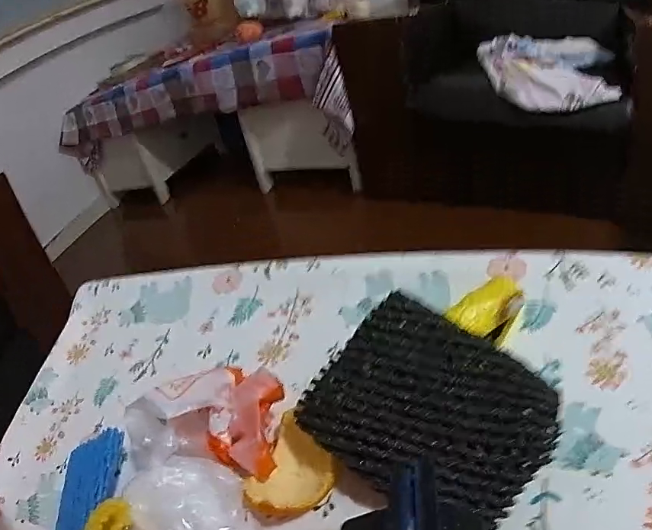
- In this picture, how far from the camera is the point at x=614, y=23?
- 109.5 cm, roughly.
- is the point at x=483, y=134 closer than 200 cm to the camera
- yes
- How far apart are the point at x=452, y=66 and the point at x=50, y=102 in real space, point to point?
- Straight line: 160.2 cm.
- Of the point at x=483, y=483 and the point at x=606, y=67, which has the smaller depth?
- Going with the point at x=483, y=483.
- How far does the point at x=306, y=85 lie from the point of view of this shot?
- Its depth is about 128.6 cm.
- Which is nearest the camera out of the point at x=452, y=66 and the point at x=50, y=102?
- The point at x=452, y=66 is the nearer one.
